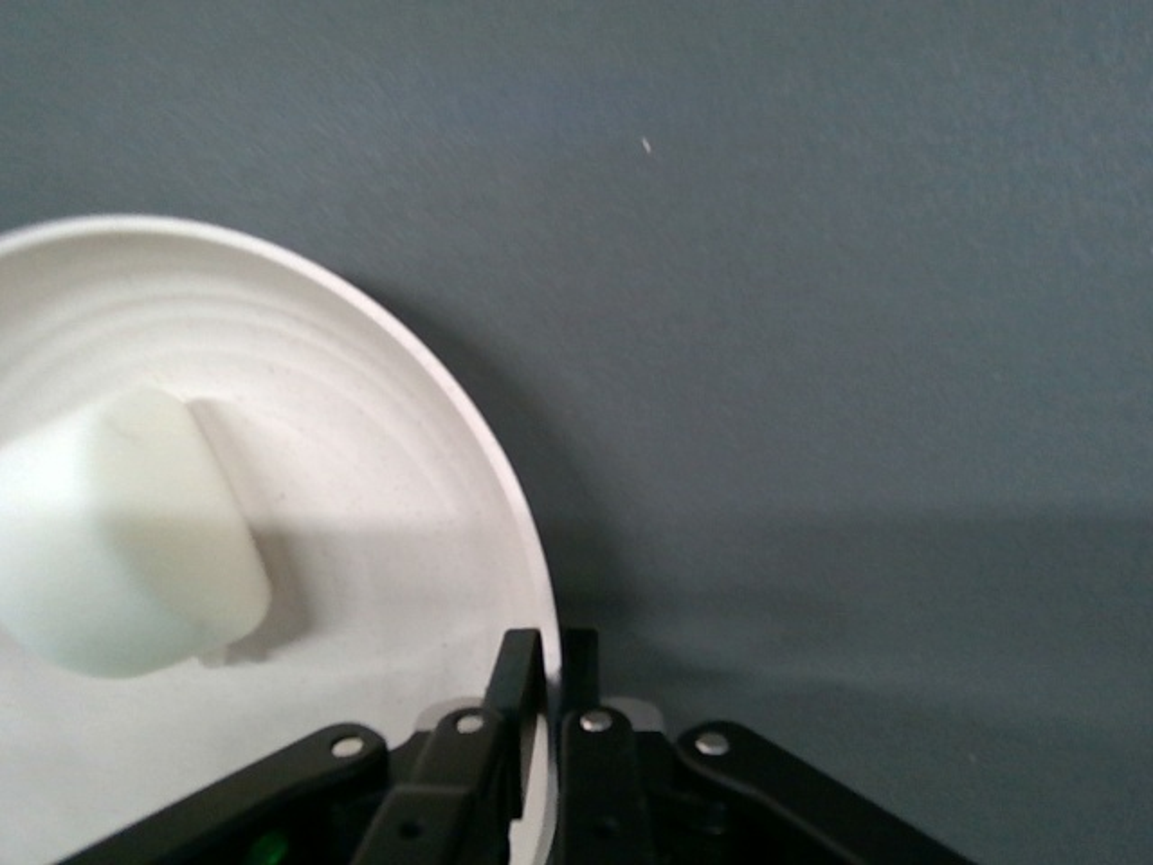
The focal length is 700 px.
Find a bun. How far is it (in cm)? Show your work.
Position in the image: (118, 539)
Endpoints: (64, 418), (160, 669)
Apparent size = sqrt((160 - 64)**2 + (669 - 418)**2) = 269 px
Physical size ~ 6.2 cm
Distance from the camera = focal length * physical size / apparent size = 700 * 6.2 / 269 = 16.1 cm
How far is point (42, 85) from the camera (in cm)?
17.4
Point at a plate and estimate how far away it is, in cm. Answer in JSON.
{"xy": [379, 469], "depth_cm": 17.8}
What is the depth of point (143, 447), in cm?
16.5
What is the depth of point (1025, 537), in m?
0.156
